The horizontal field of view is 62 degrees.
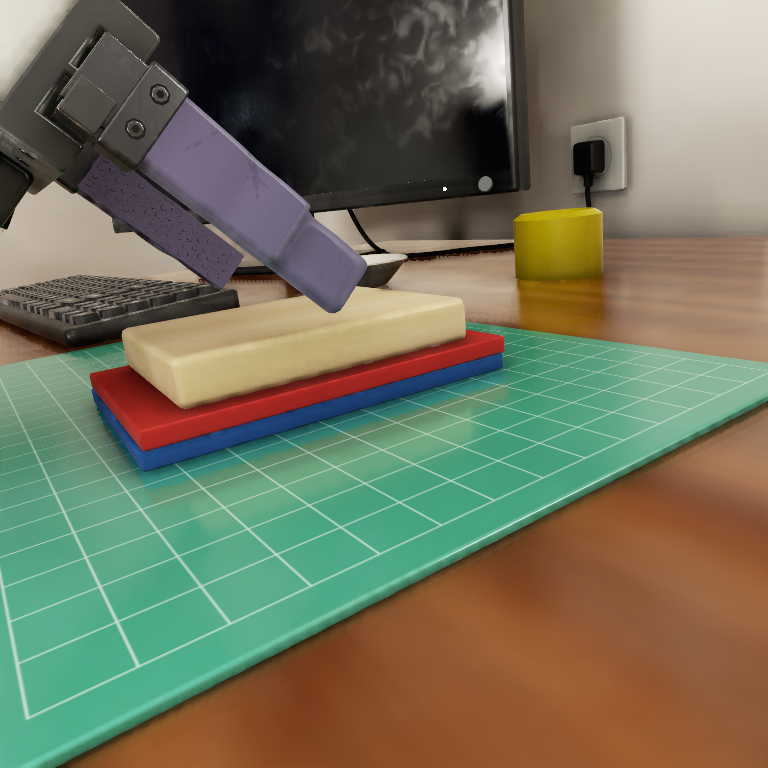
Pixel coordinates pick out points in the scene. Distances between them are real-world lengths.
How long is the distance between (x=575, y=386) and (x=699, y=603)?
0.125 m

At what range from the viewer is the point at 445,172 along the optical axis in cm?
68.3

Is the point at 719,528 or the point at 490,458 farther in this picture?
the point at 490,458

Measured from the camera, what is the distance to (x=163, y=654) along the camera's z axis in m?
0.112

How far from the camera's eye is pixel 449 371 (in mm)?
252

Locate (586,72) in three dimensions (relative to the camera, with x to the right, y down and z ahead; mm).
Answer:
(254, -391, 795)

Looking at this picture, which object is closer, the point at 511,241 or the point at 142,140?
the point at 142,140

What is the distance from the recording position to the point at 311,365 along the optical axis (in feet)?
0.743

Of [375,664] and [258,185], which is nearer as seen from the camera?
[375,664]

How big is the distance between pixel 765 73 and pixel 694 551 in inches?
26.59

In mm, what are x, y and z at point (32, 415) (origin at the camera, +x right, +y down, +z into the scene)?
(-152, 14, 274)

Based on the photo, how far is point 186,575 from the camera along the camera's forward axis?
0.137 meters

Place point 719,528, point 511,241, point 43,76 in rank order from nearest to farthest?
1. point 719,528
2. point 43,76
3. point 511,241

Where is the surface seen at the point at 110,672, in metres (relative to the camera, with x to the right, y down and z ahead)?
(-0.047, 0.050, 0.109)

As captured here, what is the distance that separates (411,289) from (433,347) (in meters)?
0.298

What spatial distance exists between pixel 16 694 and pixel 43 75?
143 mm

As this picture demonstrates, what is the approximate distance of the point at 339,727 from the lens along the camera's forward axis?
0.316 ft

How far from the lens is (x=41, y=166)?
0.175 meters

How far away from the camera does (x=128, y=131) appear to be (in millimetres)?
158

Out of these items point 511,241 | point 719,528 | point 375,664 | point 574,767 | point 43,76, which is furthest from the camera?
point 511,241

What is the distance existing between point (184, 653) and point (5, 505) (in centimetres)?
10.4

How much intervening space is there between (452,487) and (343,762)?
0.082 m

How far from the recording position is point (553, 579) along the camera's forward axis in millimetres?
126
